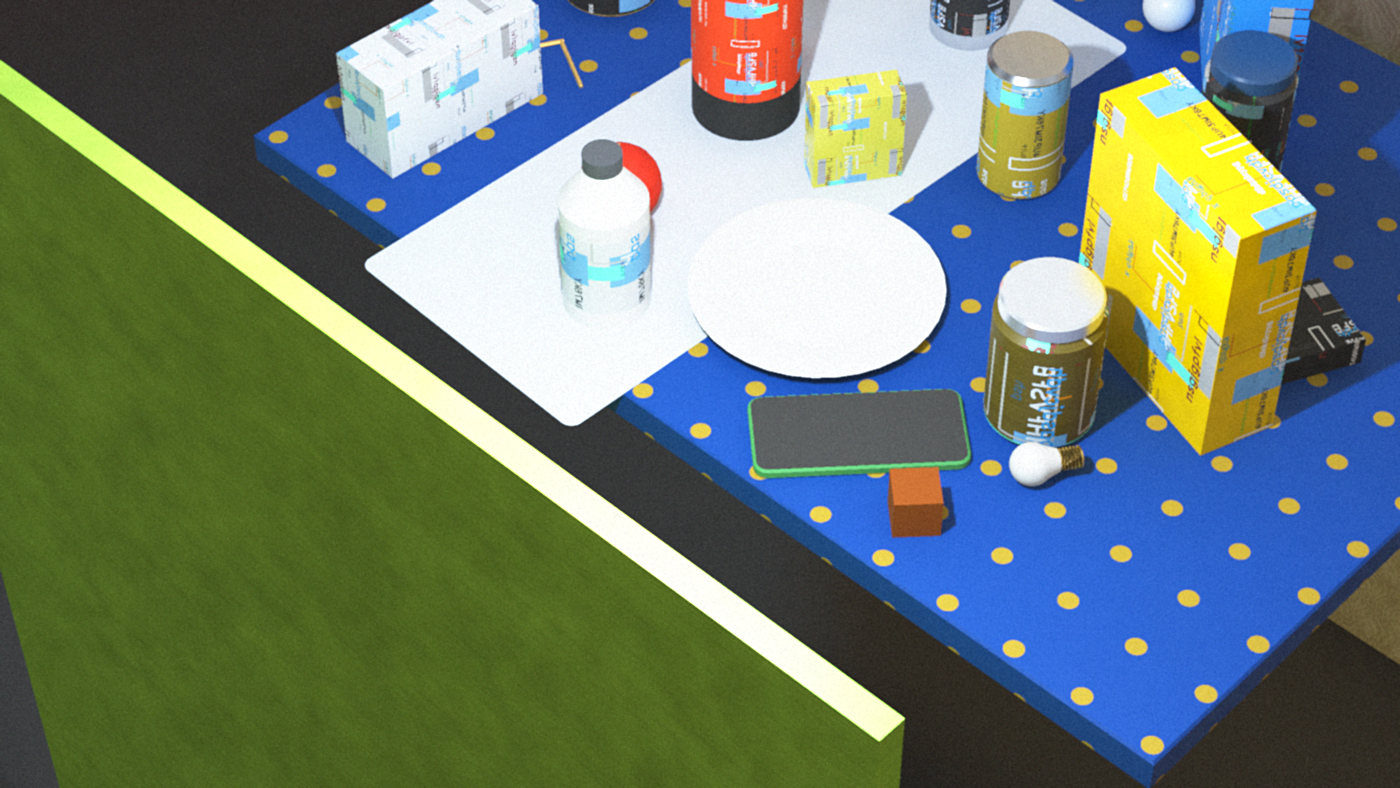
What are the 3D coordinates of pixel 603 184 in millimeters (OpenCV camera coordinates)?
(-70, -151, 2079)

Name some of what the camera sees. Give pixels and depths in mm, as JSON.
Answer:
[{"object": "phone", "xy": [857, 433], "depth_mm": 2073}, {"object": "box", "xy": [438, 78], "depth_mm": 2247}]

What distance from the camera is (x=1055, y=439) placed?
206.0 cm

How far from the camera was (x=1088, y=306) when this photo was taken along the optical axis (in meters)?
2.00

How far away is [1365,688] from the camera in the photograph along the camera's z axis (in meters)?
2.81

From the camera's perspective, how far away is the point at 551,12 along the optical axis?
2.42 m

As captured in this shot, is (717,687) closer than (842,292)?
Yes

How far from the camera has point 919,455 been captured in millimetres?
2058

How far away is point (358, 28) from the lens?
352.0 cm

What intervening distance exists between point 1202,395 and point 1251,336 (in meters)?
0.06

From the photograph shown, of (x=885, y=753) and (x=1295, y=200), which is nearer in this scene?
(x=885, y=753)

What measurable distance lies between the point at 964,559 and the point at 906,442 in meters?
0.11

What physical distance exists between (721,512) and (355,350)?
131.5 cm

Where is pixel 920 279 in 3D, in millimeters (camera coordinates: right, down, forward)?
(167, -87, 2178)

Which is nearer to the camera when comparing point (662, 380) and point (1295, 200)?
point (1295, 200)

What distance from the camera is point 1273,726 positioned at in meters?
2.78

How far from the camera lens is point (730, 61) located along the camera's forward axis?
225.0 cm

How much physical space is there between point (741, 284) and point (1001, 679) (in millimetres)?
398
